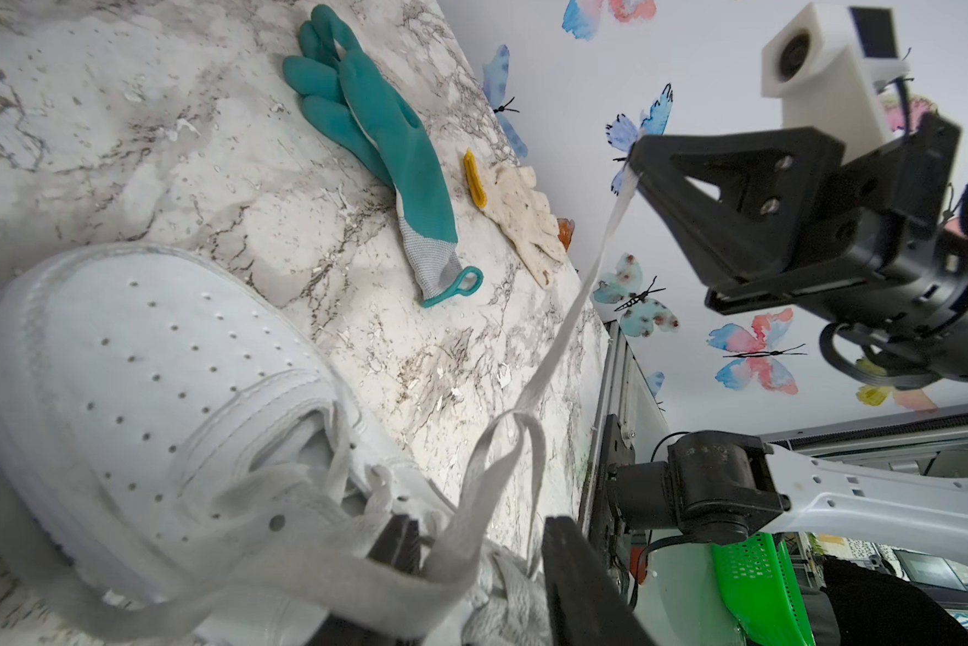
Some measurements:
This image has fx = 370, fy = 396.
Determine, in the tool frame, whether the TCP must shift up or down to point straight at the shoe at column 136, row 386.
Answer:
up
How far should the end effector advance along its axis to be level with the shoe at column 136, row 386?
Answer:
2.0 centimetres
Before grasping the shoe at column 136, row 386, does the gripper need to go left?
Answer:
yes
